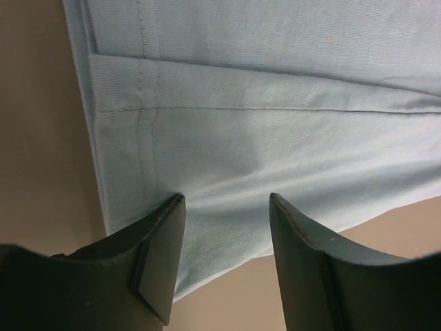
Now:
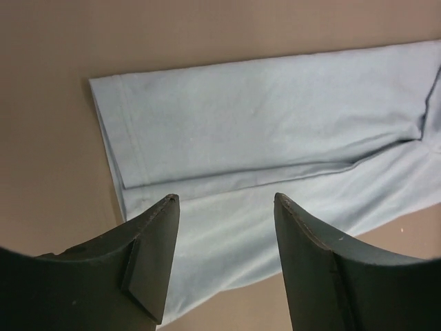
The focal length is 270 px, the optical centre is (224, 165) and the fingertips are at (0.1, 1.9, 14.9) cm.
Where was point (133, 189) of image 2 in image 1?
[119, 58]
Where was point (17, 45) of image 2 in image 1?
out of view
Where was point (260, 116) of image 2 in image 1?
out of view
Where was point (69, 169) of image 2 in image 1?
out of view
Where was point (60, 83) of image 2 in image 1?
out of view
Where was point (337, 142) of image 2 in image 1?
out of view
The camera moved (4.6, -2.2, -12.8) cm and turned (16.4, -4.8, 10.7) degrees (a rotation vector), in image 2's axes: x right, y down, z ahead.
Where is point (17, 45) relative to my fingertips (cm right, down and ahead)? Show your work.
Match in image 1: out of view, so can't triangulate
Depth by eye ≈ 18.6 cm
Right of the camera ≈ -14.4 cm
Down from the camera ≈ -8.4 cm
Offset = (right, down, depth) − fingertips = (-14.4, -8.4, 18.6) − (0.1, 1.9, 14.9) = (-14.5, -10.3, 3.7) cm
If I closed now, would that point be between the fingertips? no
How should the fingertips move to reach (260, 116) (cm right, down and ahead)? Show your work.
Match in image 1: out of view, so can't triangulate
Depth by eye ≈ 27.3 cm
Right of the camera = (x − centre x) × depth / focal length = (260 − 224) × 27.3 / 270 = 3.6 cm
Down from the camera = (y − centre y) × depth / focal length = (116 − 165) × 27.3 / 270 = -5.0 cm
Offset = (right, down, depth) − fingertips = (3.6, -5.0, 27.3) − (0.1, 1.9, 14.9) = (3.5, -6.9, 12.4) cm
If I closed now, would that point be between the fingertips? no
